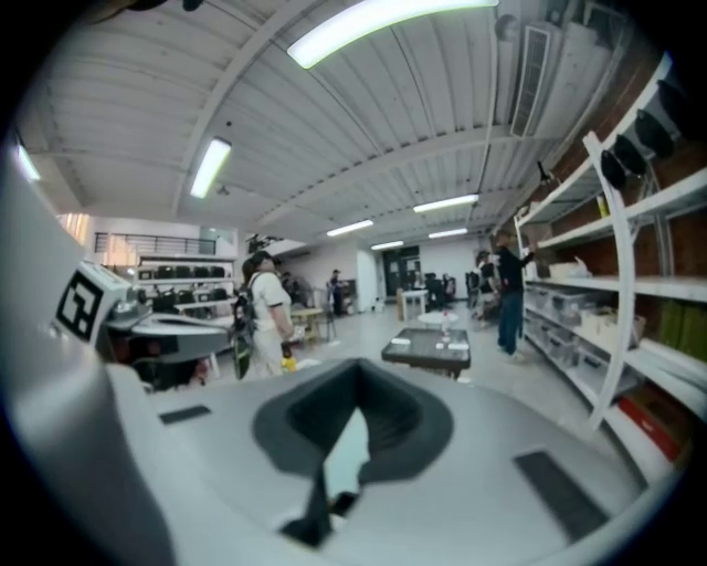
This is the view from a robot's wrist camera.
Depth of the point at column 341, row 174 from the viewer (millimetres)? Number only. 2385
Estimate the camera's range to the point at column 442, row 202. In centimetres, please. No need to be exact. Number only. 268
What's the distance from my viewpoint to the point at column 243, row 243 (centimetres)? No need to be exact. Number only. 351
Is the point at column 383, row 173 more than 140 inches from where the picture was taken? No
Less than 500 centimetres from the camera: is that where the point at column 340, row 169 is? Yes
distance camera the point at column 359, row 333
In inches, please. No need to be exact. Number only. 148
